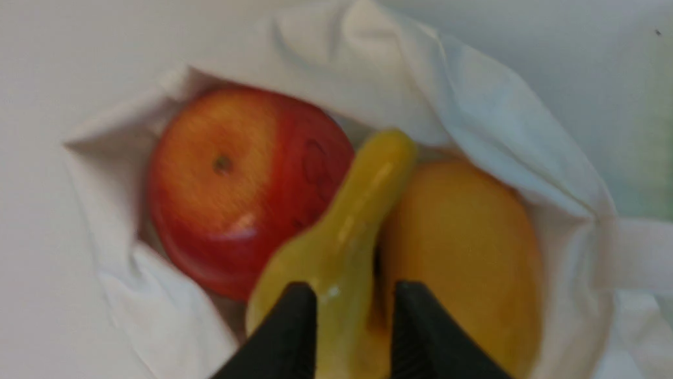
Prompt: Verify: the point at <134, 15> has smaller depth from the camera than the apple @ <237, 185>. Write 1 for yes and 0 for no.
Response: 0

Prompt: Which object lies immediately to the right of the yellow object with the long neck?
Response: A rounded, orange-yellow object lies immediately to its right.

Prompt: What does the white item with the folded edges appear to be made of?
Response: It appears to be made of soft fabric.

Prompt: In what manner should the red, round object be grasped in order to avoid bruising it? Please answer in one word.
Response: Gently

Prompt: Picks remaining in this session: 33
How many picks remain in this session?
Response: 33 picks

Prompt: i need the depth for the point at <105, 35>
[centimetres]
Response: approx. 35.2 centimetres

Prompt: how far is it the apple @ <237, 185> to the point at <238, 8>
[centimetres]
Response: approx. 19.1 centimetres

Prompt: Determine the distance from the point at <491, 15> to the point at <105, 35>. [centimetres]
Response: approx. 23.2 centimetres

